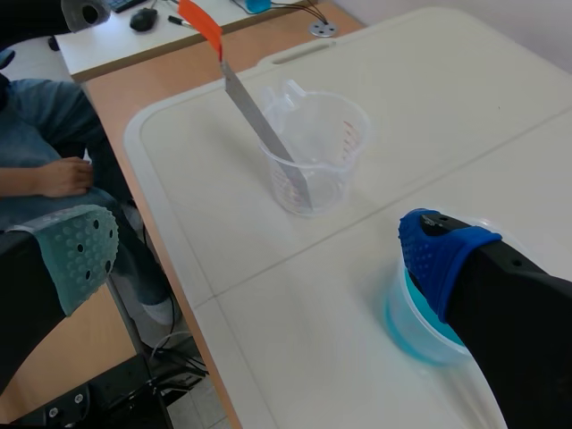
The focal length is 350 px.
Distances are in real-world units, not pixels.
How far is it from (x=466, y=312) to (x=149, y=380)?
0.45 metres

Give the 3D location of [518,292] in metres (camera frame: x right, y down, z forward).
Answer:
(0.047, 0.016, 0.071)

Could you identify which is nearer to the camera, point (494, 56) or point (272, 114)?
point (272, 114)

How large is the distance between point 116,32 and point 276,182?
0.87 metres

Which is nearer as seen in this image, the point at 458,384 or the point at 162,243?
the point at 458,384

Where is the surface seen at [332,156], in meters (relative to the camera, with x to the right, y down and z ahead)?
(0.041, -0.056, 0.353)

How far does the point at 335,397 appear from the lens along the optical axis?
25.8cm

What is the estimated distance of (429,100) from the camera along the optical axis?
1.422 feet

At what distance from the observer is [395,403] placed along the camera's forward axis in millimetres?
255

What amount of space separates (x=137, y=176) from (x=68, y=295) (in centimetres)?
31.7

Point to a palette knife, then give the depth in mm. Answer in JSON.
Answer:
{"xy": [258, 121], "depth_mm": 281}

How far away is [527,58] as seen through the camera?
47.4 centimetres

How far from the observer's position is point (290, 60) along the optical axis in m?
0.50

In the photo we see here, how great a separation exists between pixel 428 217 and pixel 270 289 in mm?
221

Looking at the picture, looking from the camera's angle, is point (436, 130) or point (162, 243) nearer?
point (162, 243)

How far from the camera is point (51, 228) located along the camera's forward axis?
0.09 m

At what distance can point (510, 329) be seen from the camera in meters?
0.07

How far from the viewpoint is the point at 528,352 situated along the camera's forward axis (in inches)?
2.70
